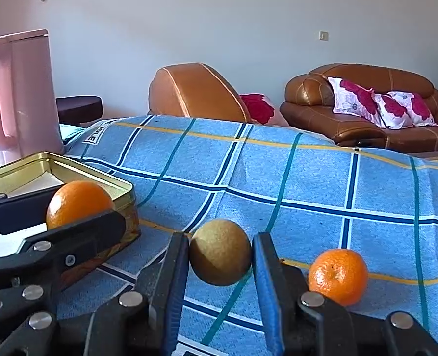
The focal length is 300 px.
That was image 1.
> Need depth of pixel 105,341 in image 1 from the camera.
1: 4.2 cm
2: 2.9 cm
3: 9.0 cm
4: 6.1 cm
4
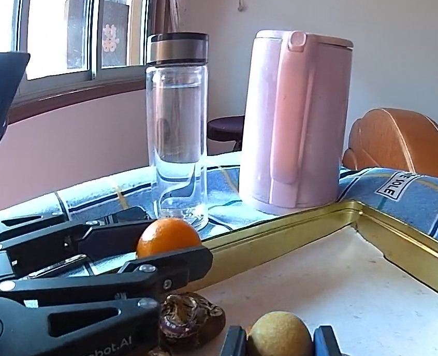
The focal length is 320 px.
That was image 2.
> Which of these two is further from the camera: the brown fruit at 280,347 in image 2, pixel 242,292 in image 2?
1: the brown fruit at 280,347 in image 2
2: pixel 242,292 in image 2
2
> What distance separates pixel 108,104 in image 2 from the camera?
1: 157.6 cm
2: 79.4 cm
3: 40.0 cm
1
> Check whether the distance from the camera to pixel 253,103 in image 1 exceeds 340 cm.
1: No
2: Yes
1
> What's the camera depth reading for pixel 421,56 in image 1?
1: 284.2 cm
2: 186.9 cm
1
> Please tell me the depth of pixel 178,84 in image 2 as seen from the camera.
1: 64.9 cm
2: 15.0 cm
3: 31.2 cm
3
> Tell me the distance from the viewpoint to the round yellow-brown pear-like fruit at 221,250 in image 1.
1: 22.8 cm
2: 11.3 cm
2
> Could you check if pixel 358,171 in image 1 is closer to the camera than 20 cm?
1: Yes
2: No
2
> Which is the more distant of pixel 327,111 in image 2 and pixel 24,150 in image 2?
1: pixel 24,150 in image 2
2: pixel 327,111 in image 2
1
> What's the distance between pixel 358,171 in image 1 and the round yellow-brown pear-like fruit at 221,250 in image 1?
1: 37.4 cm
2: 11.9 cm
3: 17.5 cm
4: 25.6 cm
4
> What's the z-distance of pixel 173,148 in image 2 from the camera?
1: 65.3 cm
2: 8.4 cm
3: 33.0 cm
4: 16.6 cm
3
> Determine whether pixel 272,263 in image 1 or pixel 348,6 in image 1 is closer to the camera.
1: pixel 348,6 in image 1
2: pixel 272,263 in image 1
2
